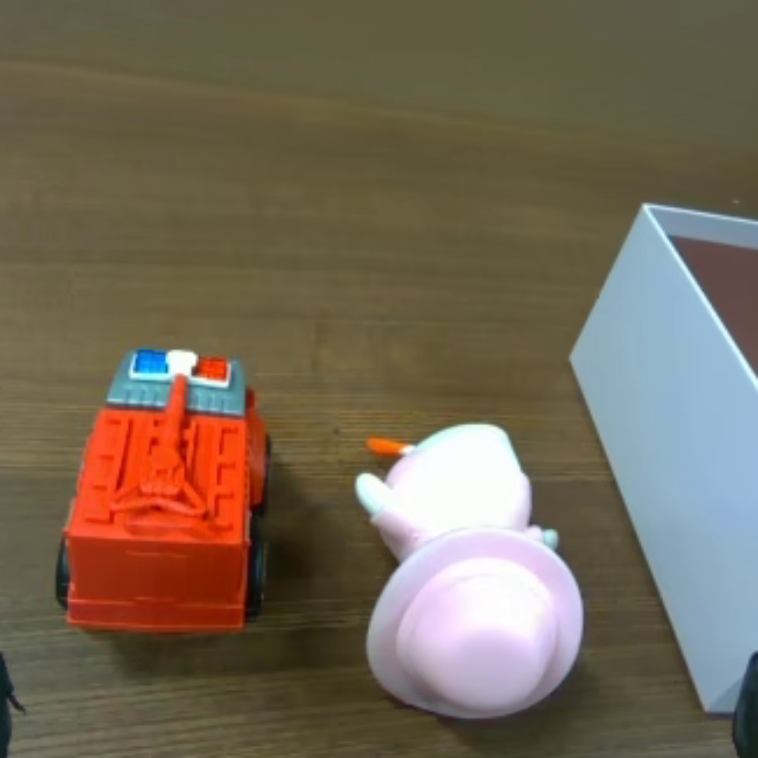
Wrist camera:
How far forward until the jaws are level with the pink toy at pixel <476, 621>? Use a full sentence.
Depth-wise, along the approach, the pink toy at pixel <476, 621> lies in front of the fingers by 3.8 inches.

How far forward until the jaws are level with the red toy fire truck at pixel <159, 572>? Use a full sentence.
Depth-wise, along the approach, the red toy fire truck at pixel <159, 572> lies in front of the fingers by 3.7 inches.

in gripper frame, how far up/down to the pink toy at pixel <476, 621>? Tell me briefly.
It's 2.9 inches down in the gripper's frame.

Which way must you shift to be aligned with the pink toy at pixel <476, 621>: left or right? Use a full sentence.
The pink toy at pixel <476, 621> lies to the gripper's right.

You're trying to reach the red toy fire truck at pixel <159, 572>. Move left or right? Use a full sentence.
Relative to my fingers, the red toy fire truck at pixel <159, 572> is on my left.

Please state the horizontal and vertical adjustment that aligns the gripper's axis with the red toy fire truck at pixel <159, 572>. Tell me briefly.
Shift 2.3 inches to the left and 2.1 inches down.

